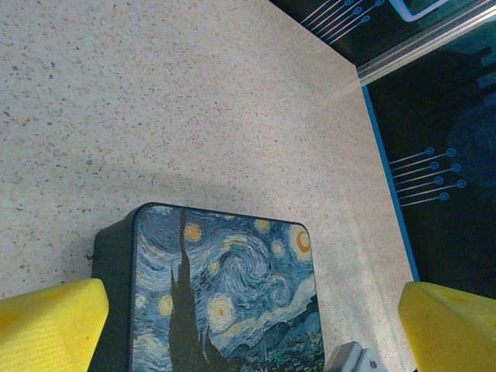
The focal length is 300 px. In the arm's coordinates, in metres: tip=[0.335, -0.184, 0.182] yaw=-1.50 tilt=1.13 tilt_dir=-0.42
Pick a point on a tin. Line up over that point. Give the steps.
Tin: at (232, 295)
Where the gripper would land: (74, 311)
Error right in the picture ≈ 0.076 m
Error up in the picture ≈ 0.013 m
Picture right, in the arm's axes = (cos(yaw), sin(yaw)) = (cos(-1.50), sin(-1.50)) = (0.071, -0.997)
Picture up, in the arm's axes = (-sin(yaw), cos(yaw)) = (0.997, 0.071)
Move = error right · picture right + error up · picture up = 0.076 · (0.071, -0.997) + 0.013 · (0.997, 0.071) = (0.018, -0.075) m
Goal = tip + move = (0.335, -0.184) + (0.018, -0.075) = (0.353, -0.259) m
Distance to move = √(0.018² + (-0.075)²) = 0.077 m
Lined up before moving (within 0.02 m)? 0.077 ≥ 0.02, so no
